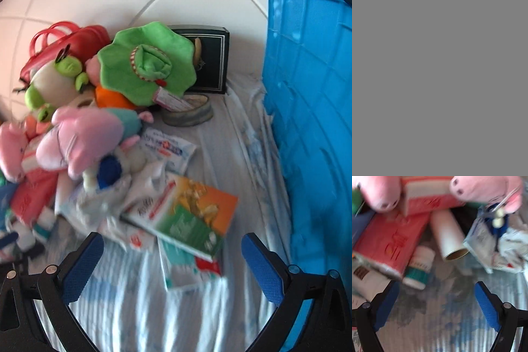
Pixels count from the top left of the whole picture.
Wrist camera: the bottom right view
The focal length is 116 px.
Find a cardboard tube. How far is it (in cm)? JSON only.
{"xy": [449, 237], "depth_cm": 17.2}
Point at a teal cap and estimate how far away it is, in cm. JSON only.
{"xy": [419, 269], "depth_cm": 16.2}
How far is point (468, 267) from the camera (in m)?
0.20
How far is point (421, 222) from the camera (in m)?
0.17
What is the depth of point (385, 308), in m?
0.08
